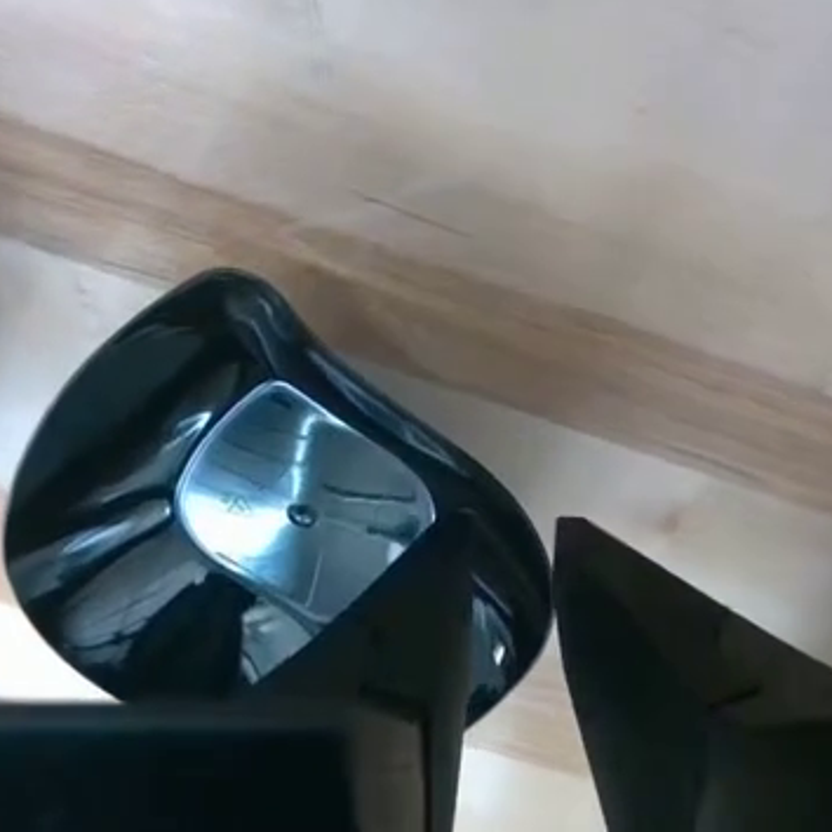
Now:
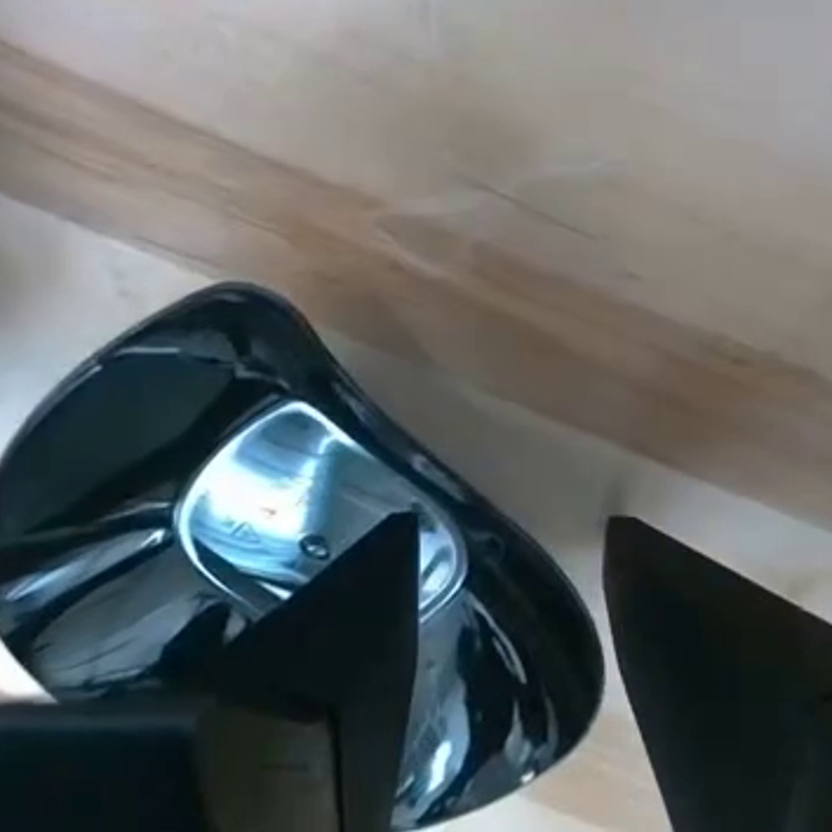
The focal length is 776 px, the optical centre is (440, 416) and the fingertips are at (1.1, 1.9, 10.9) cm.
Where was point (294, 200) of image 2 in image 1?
[224, 220]
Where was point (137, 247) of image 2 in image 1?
[96, 268]
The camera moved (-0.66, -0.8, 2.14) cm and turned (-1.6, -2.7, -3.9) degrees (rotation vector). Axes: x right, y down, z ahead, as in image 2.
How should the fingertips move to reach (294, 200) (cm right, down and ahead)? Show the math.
Match in image 1: (224, 220)
Lens distortion: small
With the camera's turn undone = (224, 220) rotated by (1.6, 2.7, 3.9) degrees = (276, 186)
Parallax in x = 276 - 294 = -18 px
Pixels from centre = 276 - 440 = -164 px
Depth = (focal length × move right - pixels from centre × move ahead) / parallax = (776 × (-0.66) - (-164) × 2.14) / (-18) = (-512.16 - (-350.96)) / (-18) = -161.2 / (-18) = 9.0 cm
Right of the camera = (x - centre x) × depth / focal length = (294 - 440) × 9.0 / 776 = -1.7 cm
Down from the camera = (y - centre y) × depth / focal length = (200 - 416) × 9.0 / 776 = -2.5 cm
From the fingertips = (right, down, depth) - fingertips = (-1.7, -2.5, 9.0) - (1.1, 1.9, 10.9) = (-2.8, -4.4, -1.9) cm
Would the fingertips close on that exact spot? no
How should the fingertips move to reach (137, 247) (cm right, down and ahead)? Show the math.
Match in image 1: (96, 268)
Lens distortion: small
With the camera's turn undone = (96, 268) rotated by (1.6, 2.7, 3.9) degrees = (148, 227)
Parallax in y = 227 - 247 = -20 px
Pixels from centre = 227 - 416 = -189 px
Depth = (focal length × move down - pixels from centre × move ahead) / parallax = (776 × (-0.8) - (-189) × 2.14) / (-20) = (-620.8 - (-404.46)) / (-20) = -216.34 / (-20) = 10.8 cm
Right of the camera = (x - centre x) × depth / focal length = (137 - 440) × 10.8 / 776 = -4.2 cm
Down from the camera = (y - centre y) × depth / focal length = (247 - 416) × 10.8 / 776 = -2.4 cm
From the fingertips = (right, down, depth) - fingertips = (-4.2, -2.4, 10.8) - (1.1, 1.9, 10.9) = (-5.3, -4.3, -0.1) cm
Would the fingertips close on that exact spot? no
